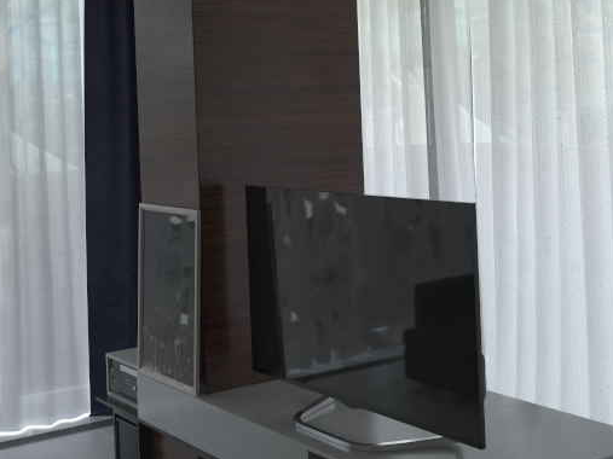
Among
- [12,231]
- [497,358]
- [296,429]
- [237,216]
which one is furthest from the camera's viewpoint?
[12,231]

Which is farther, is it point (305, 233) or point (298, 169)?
point (298, 169)

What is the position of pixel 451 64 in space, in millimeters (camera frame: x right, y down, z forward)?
(687, -779, 5006)

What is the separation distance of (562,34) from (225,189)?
158 centimetres

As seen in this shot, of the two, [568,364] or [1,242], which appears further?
[1,242]

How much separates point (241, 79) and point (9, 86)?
5.62 ft

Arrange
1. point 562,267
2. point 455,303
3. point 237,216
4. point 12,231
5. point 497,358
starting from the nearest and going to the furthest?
point 455,303
point 237,216
point 562,267
point 497,358
point 12,231

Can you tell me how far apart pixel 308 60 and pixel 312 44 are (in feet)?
0.24

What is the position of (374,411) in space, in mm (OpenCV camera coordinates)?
(217, 578, 3541)

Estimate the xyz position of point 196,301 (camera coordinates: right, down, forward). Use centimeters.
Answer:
(-42, 27, 409)

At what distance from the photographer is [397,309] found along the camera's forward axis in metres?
3.39

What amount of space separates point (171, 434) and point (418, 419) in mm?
1306

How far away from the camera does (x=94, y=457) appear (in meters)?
5.08

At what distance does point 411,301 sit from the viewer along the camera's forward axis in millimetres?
3332

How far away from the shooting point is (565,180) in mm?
4534

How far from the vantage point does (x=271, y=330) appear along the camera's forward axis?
402cm

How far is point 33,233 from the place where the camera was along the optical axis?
5.47m

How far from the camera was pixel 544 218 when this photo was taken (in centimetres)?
464

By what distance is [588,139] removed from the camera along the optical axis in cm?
438

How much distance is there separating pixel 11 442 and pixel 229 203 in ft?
6.62

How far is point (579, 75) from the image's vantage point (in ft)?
14.3

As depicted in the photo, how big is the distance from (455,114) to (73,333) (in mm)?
2276

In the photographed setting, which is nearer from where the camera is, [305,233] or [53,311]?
[305,233]
